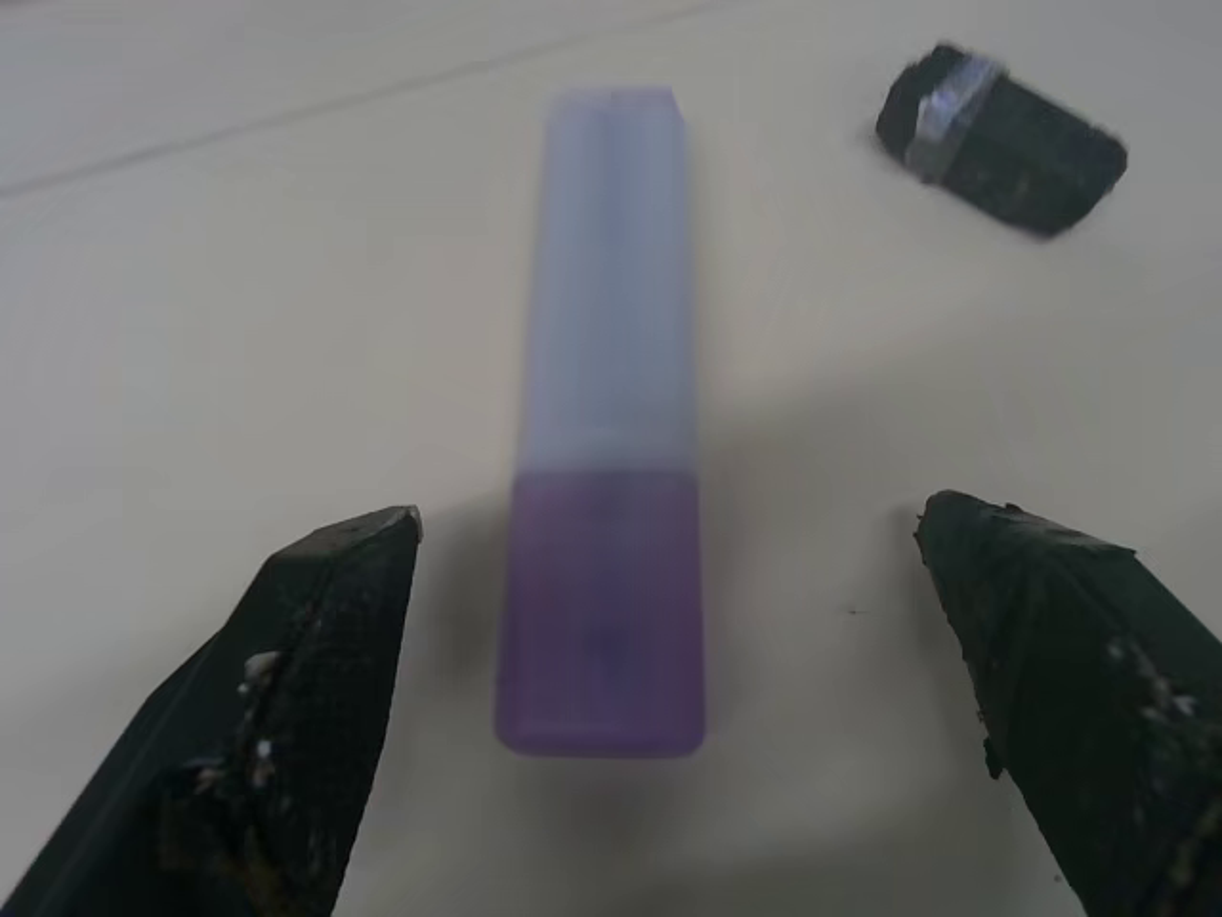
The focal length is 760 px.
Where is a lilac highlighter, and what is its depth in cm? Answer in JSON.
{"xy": [600, 679], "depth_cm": 8.8}
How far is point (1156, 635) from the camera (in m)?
0.063
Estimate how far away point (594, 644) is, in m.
0.090
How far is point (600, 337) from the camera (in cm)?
11.1
